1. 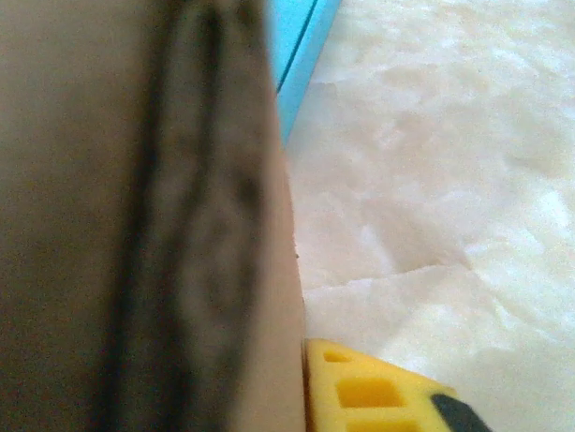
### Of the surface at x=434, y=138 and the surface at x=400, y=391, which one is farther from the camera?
the surface at x=434, y=138

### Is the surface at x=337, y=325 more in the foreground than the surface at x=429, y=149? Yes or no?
yes

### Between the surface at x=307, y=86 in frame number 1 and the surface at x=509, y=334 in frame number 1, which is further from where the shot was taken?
the surface at x=307, y=86 in frame number 1

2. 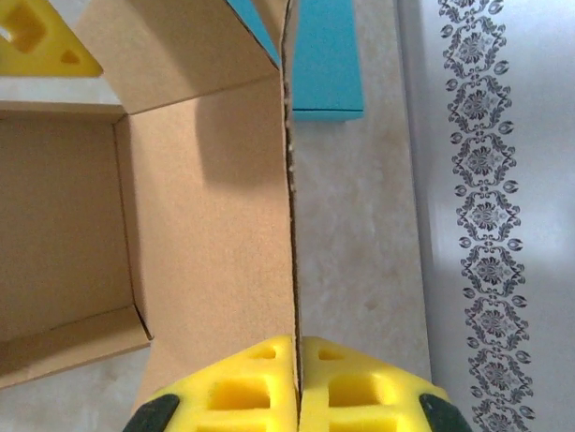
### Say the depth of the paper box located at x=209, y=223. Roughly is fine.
approx. 6 inches

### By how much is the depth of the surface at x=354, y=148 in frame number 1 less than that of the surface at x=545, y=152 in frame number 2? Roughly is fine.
6 inches

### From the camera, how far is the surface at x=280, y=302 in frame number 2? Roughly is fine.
approx. 5 inches

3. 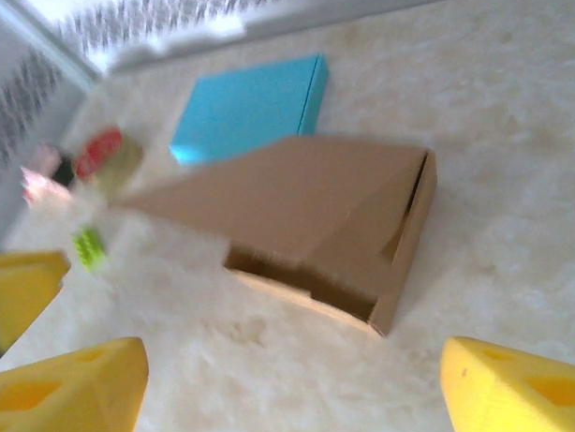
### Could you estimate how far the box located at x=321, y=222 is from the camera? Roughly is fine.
approx. 8 inches

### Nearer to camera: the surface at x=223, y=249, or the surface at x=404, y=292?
the surface at x=404, y=292

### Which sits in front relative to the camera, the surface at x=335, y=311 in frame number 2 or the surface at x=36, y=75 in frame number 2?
the surface at x=36, y=75 in frame number 2

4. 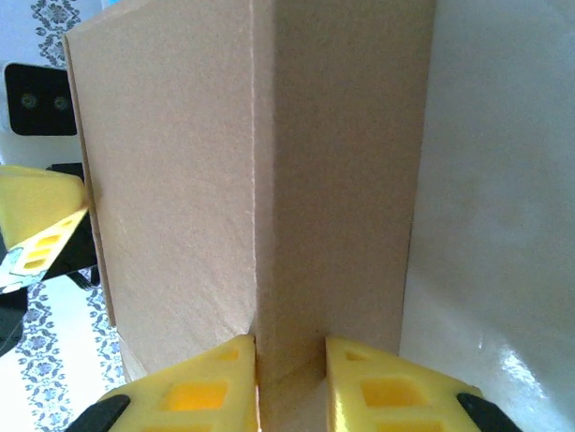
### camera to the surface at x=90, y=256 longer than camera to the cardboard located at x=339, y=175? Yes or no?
yes

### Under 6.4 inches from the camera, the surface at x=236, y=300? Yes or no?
yes

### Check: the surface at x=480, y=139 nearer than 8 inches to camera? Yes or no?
yes

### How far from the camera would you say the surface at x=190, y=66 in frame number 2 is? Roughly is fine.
approx. 5 inches

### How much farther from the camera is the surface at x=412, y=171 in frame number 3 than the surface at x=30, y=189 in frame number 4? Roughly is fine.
5 inches

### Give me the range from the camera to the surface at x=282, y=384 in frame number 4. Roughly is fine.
approx. 3 inches

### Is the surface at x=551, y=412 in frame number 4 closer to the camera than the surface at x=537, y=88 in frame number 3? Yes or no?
yes

